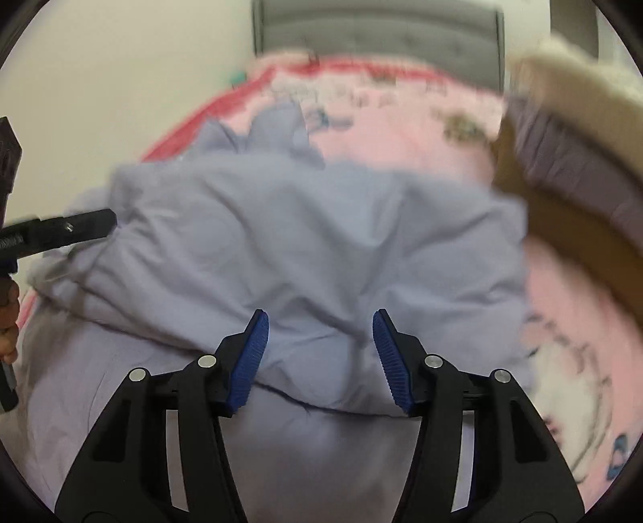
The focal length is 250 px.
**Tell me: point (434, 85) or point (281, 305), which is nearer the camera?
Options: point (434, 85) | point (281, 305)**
point (281, 305)

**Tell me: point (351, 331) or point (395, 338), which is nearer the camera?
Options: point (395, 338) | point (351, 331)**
point (395, 338)

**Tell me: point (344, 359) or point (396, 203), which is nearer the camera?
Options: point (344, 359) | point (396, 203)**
point (344, 359)

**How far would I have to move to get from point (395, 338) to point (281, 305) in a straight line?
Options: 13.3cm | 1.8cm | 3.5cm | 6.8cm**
6.8cm

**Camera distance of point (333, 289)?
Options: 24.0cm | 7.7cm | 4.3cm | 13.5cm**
13.5cm

